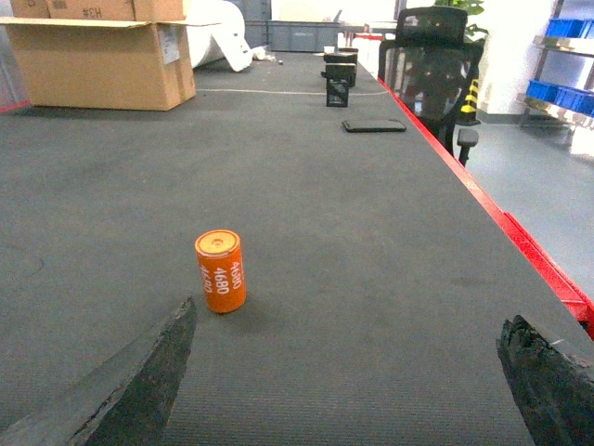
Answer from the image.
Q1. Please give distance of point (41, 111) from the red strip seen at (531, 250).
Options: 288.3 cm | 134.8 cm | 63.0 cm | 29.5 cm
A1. 134.8 cm

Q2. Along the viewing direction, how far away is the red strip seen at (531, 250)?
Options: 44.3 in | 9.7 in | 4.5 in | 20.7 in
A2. 20.7 in

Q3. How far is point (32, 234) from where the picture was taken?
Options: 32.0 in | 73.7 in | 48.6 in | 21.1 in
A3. 21.1 in

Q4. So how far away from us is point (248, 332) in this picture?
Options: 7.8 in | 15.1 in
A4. 15.1 in

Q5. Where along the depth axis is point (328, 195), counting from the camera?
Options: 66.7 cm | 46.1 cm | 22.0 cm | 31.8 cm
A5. 66.7 cm

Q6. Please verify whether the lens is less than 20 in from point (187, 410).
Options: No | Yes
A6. Yes

